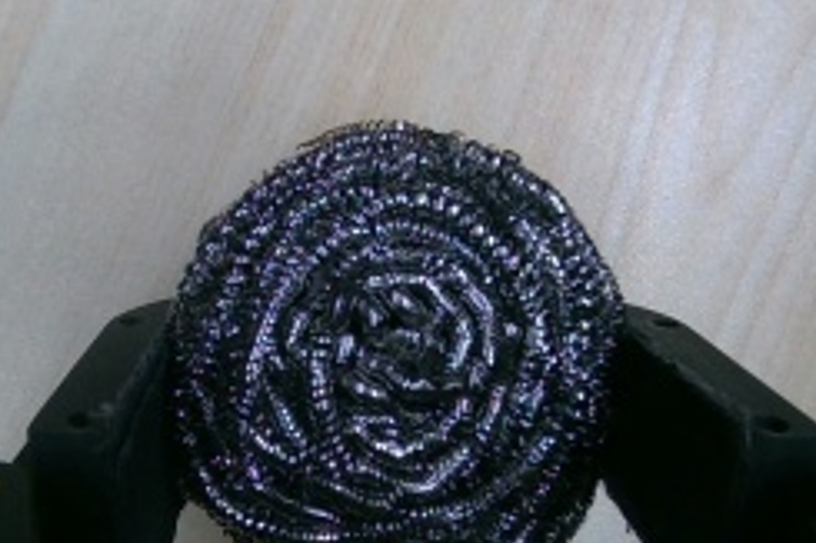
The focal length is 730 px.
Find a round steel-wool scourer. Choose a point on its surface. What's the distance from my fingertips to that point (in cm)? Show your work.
Where the fingertips would meet: at (388, 354), depth ≈ 11.4 cm
Round steel-wool scourer: at (398, 318), depth ≈ 8.3 cm
Forward = object depth - fingertip depth = 8.3 - 11.4 = -3.1 cm
Right of the fingertips ≈ -0.1 cm
Down from the fingertips ≈ -0.6 cm
Total distance = sqrt(forward^2 + right^2 + down^2) = sqrt((-3.1)^2 + (-0.1)^2 + (-0.6)^2) = 3.2 cm
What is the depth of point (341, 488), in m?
0.083
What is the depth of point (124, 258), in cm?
12.5
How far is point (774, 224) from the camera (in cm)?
12.5
